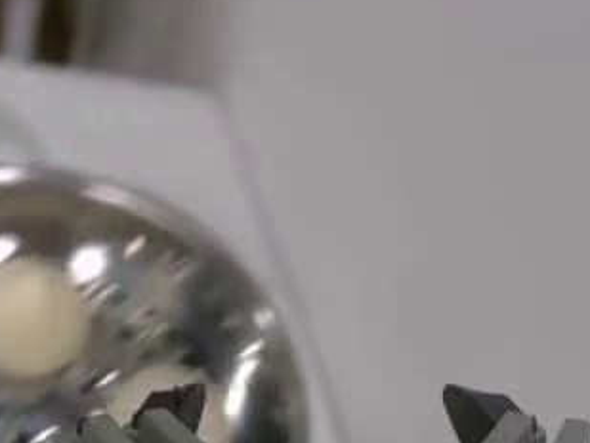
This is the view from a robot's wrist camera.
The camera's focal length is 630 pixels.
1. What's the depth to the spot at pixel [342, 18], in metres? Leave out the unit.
0.717
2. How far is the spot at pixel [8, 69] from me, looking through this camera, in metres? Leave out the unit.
0.721
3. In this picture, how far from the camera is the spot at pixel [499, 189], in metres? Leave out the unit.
0.479
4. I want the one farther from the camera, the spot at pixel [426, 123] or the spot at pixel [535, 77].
spot at pixel [426, 123]
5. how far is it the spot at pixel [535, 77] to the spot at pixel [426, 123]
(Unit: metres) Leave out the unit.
0.129
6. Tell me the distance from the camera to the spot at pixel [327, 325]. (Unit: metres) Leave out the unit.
0.651
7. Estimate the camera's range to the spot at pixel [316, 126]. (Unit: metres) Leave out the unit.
0.736
